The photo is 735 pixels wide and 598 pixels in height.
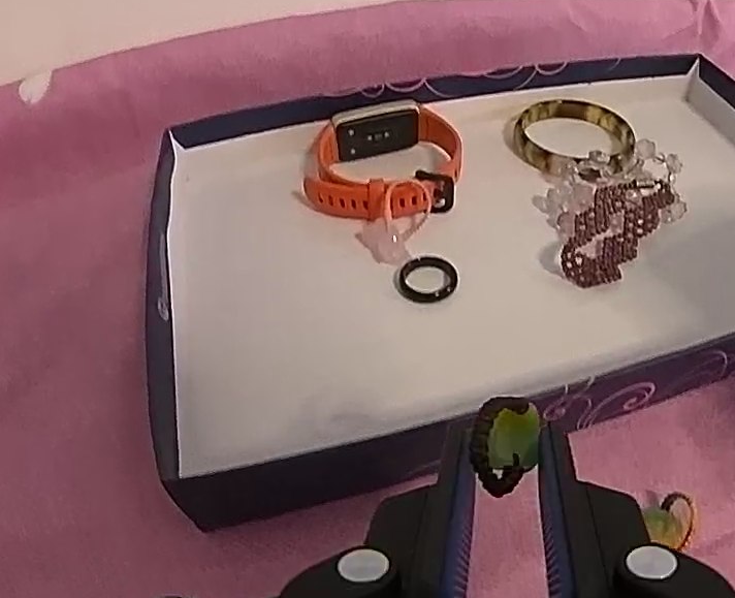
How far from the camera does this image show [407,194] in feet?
0.851

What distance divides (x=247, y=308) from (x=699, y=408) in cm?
16.9

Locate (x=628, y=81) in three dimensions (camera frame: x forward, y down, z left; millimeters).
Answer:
(317, -123, -141)

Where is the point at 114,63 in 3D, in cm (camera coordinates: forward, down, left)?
(32.8, -13.1, 15.1)

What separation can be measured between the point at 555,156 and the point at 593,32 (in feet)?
0.460

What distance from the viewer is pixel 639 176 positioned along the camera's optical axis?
0.273 m

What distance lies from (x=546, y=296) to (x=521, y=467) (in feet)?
0.395

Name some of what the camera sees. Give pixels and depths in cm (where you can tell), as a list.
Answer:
- shallow navy box (166, 339): 20.5 cm
- brown bangle (574, 132)
- dark cord (502, 442)
- orange watch (383, 163)
- black ring (426, 277)

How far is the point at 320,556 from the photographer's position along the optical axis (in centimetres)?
17.4

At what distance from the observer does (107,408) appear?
0.708 feet

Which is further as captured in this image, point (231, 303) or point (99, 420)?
point (231, 303)

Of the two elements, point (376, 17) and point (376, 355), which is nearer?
point (376, 355)

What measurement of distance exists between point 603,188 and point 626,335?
0.072m

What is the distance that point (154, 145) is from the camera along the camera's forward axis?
1.139ft

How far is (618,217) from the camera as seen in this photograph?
0.249m

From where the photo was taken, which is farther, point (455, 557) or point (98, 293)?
point (98, 293)

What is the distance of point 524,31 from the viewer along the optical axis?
353 millimetres

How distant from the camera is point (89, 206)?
30.6cm
